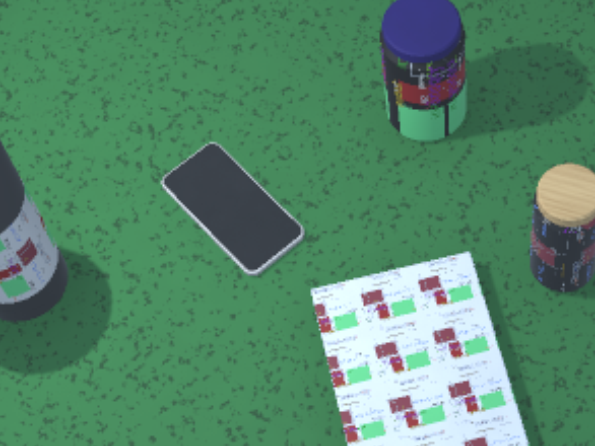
Does the point at <63, 155> or the jar at <567, 228> sit farther from the camera?
A. the point at <63, 155>
B. the jar at <567, 228>
=> A. the point at <63, 155>
the camera and the book at <421, 388> more than 100 centimetres apart?
A. Yes
B. No
=> A. Yes
how far apart the point at <587, 189> and the book at <421, 388>
A. 23 centimetres
B. 38 centimetres
C. 14 centimetres
=> A. 23 centimetres
What is the depth value of the phone at <232, 209>?
A. 143 centimetres
B. 292 centimetres
=> A. 143 centimetres
What's the range from the camera to the point at <407, 57>?
A. 133 centimetres
B. 57 centimetres
C. 37 centimetres
D. 87 centimetres
=> A. 133 centimetres
